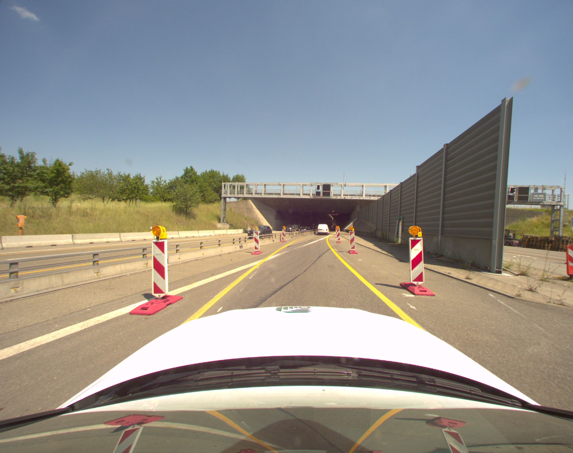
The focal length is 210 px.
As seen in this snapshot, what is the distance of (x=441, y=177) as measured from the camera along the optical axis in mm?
11588

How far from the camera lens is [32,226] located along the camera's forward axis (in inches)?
694

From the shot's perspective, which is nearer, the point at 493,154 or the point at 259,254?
the point at 493,154

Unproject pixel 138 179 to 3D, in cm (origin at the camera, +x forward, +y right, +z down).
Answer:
(3397, -2404, -712)

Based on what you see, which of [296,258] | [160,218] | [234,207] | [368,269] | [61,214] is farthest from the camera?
[234,207]

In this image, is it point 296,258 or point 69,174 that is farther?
point 69,174

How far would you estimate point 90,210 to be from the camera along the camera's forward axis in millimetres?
23878

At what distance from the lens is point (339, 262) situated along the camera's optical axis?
8963 millimetres

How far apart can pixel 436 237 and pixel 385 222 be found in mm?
14865

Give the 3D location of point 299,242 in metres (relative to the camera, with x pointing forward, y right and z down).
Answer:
(19.58, 0.84, 1.57)

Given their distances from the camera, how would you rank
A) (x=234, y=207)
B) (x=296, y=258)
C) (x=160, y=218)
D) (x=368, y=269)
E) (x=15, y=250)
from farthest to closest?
(x=234, y=207) > (x=160, y=218) > (x=15, y=250) > (x=296, y=258) > (x=368, y=269)

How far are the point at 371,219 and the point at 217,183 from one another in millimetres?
38820

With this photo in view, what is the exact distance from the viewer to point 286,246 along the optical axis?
1580cm

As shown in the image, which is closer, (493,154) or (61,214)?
(493,154)

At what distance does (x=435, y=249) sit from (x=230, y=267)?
35.3 ft

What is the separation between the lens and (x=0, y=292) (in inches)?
172

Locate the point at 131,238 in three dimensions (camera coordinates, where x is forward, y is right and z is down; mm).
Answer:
(21376, -15862, 1265)

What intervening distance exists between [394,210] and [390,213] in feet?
5.14

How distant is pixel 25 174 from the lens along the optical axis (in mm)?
19340

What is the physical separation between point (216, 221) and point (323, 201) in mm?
28578

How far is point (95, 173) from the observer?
92.6ft

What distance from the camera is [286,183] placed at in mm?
39040

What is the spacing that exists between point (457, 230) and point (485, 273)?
11.0 feet
